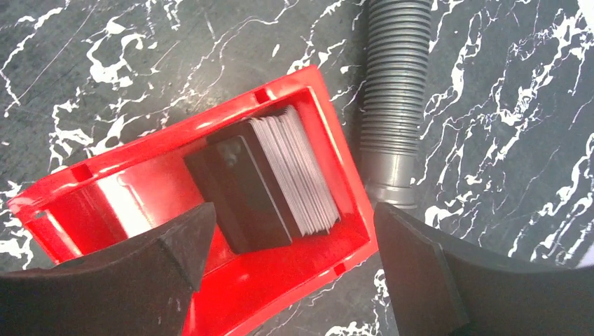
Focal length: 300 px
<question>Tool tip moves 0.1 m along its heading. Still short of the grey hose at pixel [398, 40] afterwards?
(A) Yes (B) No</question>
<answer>(A)</answer>
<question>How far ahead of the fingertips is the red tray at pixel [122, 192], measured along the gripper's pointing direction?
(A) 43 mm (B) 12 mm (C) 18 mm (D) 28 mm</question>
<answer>(A)</answer>
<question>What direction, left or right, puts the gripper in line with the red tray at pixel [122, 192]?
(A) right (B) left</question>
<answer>(B)</answer>
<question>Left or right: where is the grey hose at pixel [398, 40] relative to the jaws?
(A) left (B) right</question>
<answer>(B)</answer>
